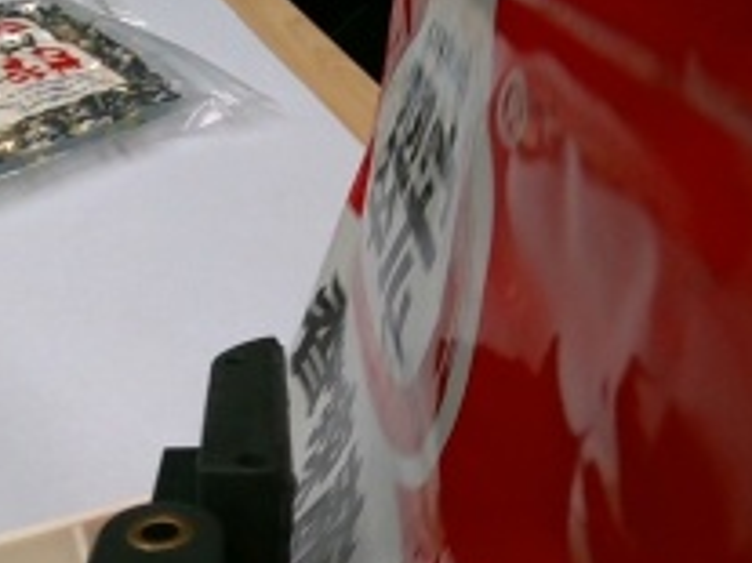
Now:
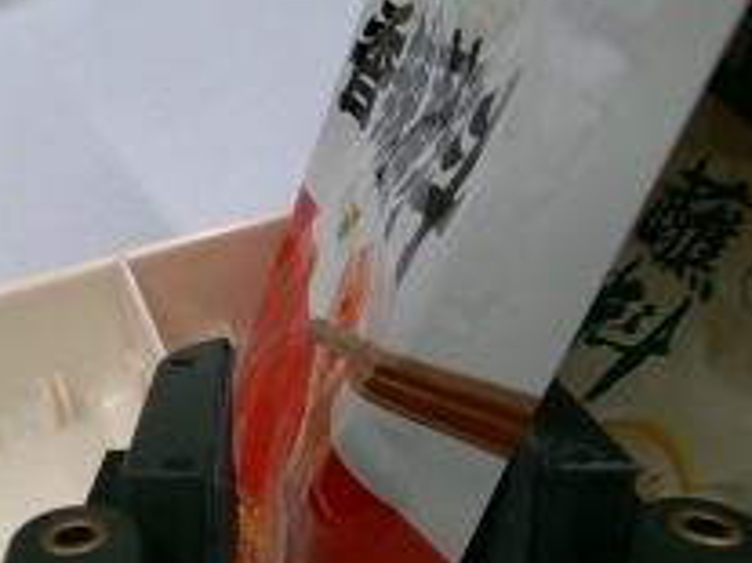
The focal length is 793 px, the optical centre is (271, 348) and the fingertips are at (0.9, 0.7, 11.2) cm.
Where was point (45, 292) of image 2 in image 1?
[3, 552]
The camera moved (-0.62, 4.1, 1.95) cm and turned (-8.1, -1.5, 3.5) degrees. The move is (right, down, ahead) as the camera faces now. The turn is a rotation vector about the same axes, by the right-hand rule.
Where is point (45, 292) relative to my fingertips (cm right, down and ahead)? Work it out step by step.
Match in image 1: (3, 552)
Lens distortion: small
Corrected for the turn = (3, 552) rotated by (8.1, 1.5, -3.5) degrees = (42, 449)
Disparity in y = 449 - 292 = 157 px
Pixels from centre = 449 - 348 = 101 px
Depth = (focal length · move down - pixels from centre · move ahead) / disparity = (793 · 4.1 - 101 · 1.95) / 157 = (3251.3 - 196.95) / 157 = 3054.35 / 157 = 19.5 cm
Right of the camera = (x - centre x) · depth / focal length = (45 - 271) · 19.5 / 793 = -5.6 cm
Down from the camera = (y - centre y) · depth / focal length = (292 - 348) · 19.5 / 793 = -1.4 cm
Offset = (right, down, depth) - fingertips = (-5.6, -1.4, 19.5) - (0.9, 0.7, 11.2) = (-6.5, -2.1, 8.3) cm
Is that point where the fingertips would close? no
